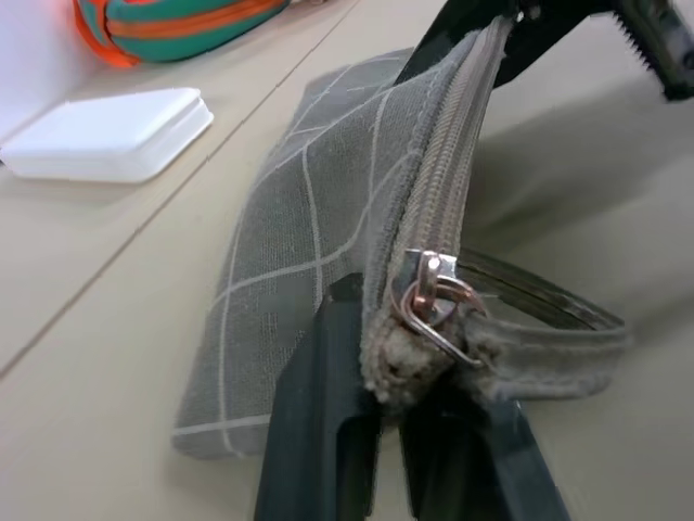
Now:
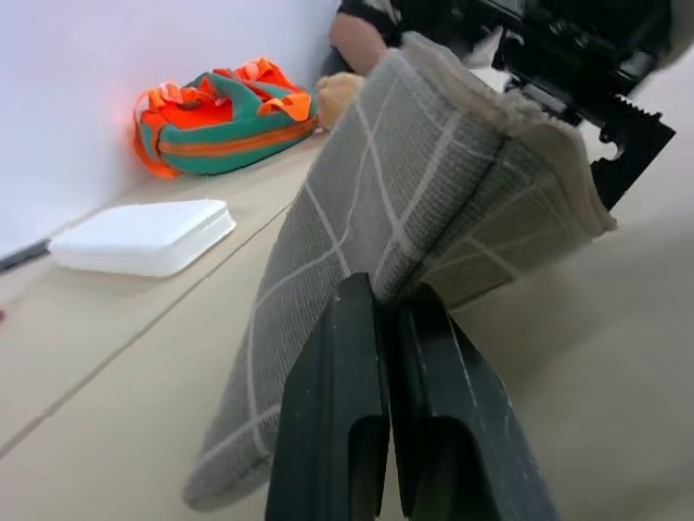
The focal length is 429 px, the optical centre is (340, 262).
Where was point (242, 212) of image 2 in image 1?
[219, 101]
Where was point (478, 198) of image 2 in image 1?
on the gripper
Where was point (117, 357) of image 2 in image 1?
[102, 274]
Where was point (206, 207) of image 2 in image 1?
[177, 98]
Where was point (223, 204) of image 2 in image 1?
[197, 93]
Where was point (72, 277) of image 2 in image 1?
[34, 187]
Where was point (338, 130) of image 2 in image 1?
moved
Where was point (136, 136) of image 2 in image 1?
[77, 15]
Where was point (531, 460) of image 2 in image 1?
on the gripper
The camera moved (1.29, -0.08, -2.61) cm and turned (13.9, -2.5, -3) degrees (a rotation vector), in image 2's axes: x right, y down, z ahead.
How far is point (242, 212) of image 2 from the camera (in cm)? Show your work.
Match in image 1: (219, 101)
Lens distortion: small
With the camera's turn undone = (219, 101) rotated by (-13.9, 2.5, 3) degrees = (251, 208)
Disparity in x = 251 - 242 = 9 px, too small to triangulate
Estimated depth ≈ 40.7 cm
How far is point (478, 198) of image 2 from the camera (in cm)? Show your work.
Match in image 1: it moves with the camera, so can't triangulate
Estimated depth ≈ 6.6 cm
